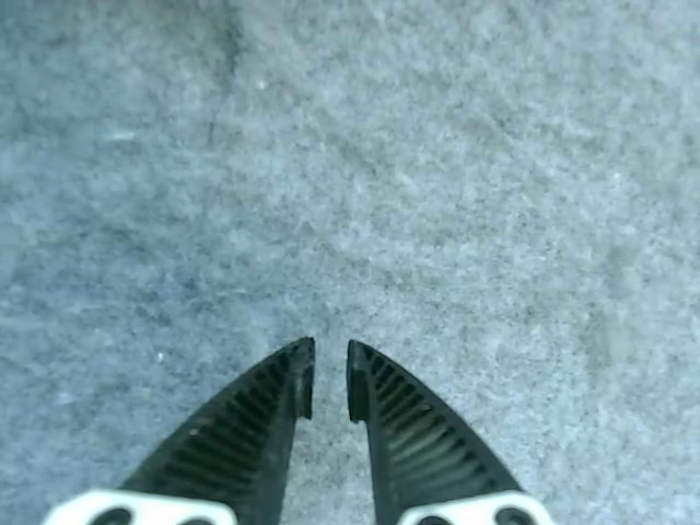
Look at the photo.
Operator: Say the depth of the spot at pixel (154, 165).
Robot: About 4.8 inches
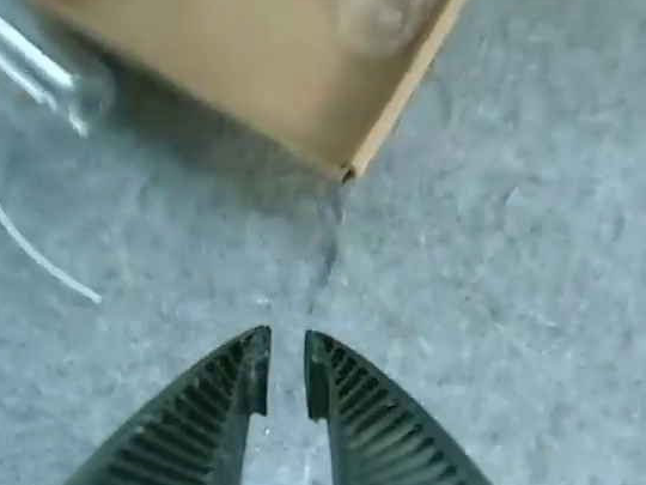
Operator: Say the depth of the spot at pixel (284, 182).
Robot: About 9.4 inches
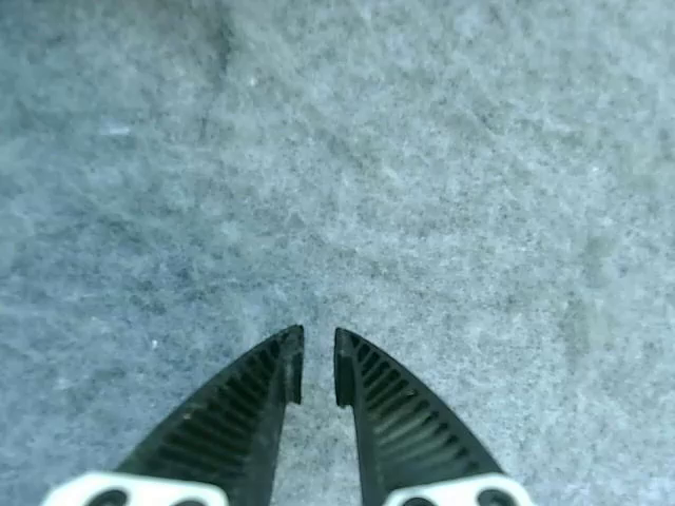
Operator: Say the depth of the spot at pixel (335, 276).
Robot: About 5.1 inches
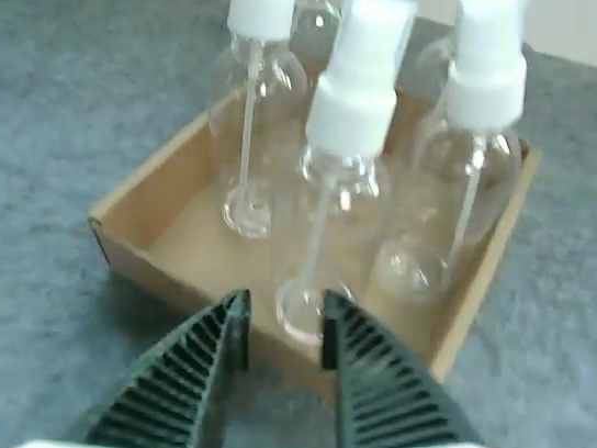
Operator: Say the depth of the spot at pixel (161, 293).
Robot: About 8.7 inches
